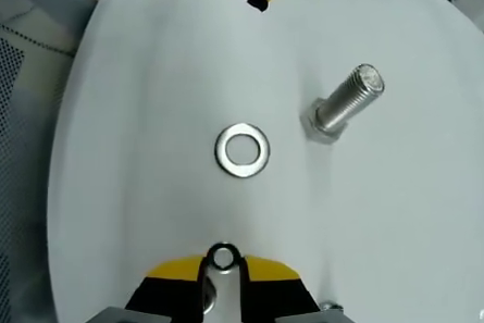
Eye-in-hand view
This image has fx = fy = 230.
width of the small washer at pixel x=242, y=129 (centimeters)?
The width of the small washer at pixel x=242, y=129 is 3.5 cm.
